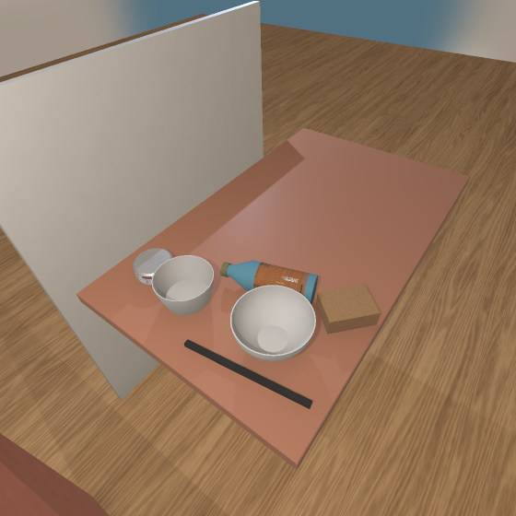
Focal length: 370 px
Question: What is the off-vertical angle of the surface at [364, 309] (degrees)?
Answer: 90

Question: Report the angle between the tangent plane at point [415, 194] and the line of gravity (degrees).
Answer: 90

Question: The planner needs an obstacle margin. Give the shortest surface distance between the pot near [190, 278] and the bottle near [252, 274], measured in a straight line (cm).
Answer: 2.1

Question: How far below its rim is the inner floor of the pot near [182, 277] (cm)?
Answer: 5.7

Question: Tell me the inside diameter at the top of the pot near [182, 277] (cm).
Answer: 11.7

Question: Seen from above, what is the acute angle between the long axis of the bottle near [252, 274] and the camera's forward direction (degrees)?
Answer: 69

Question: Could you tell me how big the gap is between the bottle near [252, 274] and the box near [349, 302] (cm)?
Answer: 0.7

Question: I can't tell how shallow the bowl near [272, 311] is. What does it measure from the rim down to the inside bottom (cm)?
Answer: 6.6

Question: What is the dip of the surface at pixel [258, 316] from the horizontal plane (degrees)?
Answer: 43

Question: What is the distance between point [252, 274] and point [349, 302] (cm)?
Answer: 19.4

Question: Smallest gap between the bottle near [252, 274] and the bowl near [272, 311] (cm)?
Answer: 1.2

